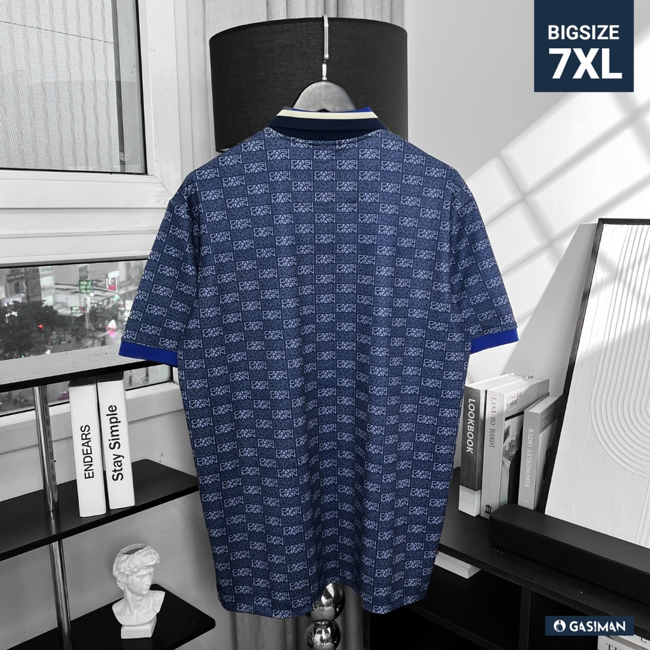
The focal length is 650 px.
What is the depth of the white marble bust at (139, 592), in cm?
142.2
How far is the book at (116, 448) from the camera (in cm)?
135.3
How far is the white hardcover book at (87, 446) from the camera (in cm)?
132.3
